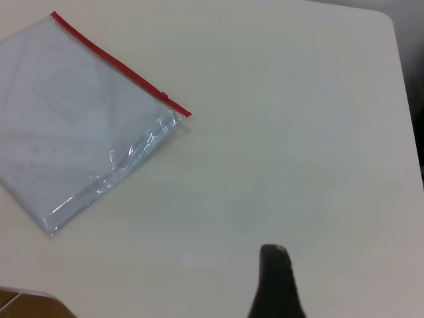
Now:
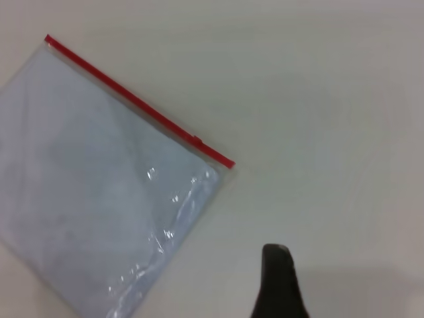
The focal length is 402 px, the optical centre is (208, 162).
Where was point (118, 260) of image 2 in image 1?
[79, 171]
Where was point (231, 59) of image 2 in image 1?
[199, 48]
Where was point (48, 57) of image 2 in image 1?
[49, 23]
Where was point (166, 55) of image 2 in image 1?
[148, 37]
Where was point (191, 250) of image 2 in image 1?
[144, 171]
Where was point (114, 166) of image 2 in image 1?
[90, 104]
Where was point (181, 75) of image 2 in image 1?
[157, 51]
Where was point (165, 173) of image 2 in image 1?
[133, 115]
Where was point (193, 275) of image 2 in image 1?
[143, 189]
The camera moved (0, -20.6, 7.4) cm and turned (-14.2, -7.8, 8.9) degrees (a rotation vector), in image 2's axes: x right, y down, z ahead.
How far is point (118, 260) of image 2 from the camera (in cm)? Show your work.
Match in image 1: (79, 171)
Lens distortion: small
With the camera's turn undone = (79, 171) rotated by (14.2, 7.8, -8.9) degrees = (130, 87)
Shift in y = 87 − 260 = -173 px
Pixels from centre = 87 − 162 = -75 px
Depth = (focal length × move down − pixels from centre × move ahead) / shift = (402 × (-20.6) − (-75) × 7.4) / (-173) = (-8281.2 − (-555)) / (-173) = -7726.2 / (-173) = 44.7 cm
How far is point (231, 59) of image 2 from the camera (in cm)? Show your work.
Match in image 1: (199, 48)
Lens distortion: small
With the camera's turn undone = (199, 48) rotated by (14.2, 7.8, -8.9) degrees = (228, -72)
Shift in y = -72 − 59 = -131 px
Pixels from centre = -72 − 162 = -234 px
Depth = (focal length × move down − pixels from centre × move ahead) / shift = (402 × (-20.6) − (-234) × 7.4) / (-131) = (-8281.2 − (-1731.6)) / (-131) = -6549.6 / (-131) = 50.0 cm
